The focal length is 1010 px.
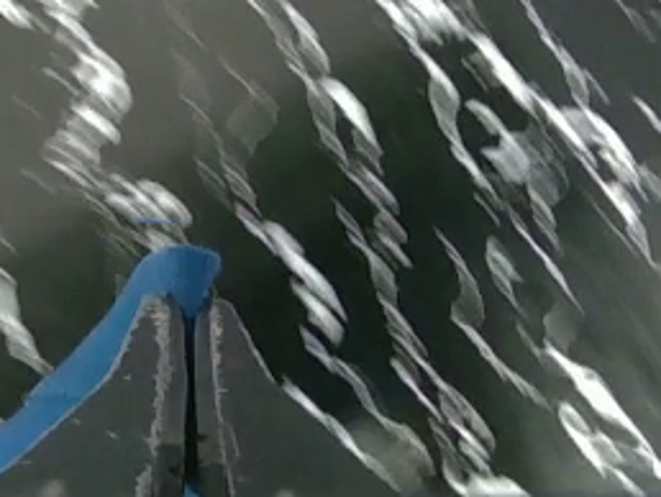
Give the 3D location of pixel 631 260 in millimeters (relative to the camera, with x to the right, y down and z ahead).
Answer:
(129, 4, 454)

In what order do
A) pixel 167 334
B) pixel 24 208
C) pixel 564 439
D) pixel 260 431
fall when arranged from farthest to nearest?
pixel 24 208
pixel 564 439
pixel 167 334
pixel 260 431

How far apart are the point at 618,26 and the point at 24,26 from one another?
288mm

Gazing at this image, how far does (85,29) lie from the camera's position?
495mm

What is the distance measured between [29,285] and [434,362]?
200 mm

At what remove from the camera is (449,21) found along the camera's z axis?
471 millimetres

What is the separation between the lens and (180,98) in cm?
48.6

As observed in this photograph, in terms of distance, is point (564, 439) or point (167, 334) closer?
point (167, 334)

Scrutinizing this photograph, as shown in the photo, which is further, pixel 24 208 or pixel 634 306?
pixel 24 208

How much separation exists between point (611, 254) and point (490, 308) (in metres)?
0.056

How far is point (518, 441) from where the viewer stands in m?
0.454

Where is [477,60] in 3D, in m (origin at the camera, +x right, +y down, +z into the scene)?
(0.067, -0.087, 0.468)

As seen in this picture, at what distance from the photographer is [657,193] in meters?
0.454

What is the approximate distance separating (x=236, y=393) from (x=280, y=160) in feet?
1.231

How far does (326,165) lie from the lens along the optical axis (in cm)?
47.4

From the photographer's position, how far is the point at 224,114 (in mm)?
482

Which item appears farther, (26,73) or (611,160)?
(26,73)

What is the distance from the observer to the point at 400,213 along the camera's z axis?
468 mm

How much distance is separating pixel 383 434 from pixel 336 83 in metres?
0.163

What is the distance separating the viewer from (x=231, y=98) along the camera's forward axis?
18.99 inches

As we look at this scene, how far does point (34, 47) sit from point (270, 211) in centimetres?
15.1

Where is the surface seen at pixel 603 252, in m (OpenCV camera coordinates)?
(0.117, 0.001, 0.456)

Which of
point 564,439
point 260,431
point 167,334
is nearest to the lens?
point 260,431
